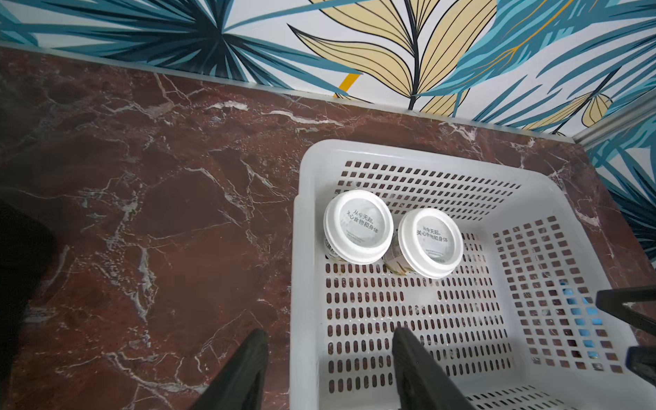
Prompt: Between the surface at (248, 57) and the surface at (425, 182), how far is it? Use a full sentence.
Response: The direct distance between the surface at (425, 182) and the surface at (248, 57) works out to 31.3 centimeters.

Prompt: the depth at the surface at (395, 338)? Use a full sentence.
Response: Looking through the camera, the surface at (395, 338) is about 9.2 centimeters away.

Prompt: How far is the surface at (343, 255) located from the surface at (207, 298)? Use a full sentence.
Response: The vector from the surface at (343, 255) to the surface at (207, 298) has a length of 14.9 centimeters.

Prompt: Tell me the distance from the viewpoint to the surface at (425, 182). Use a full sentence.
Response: The range from the camera to the surface at (425, 182) is 28.8 centimeters.

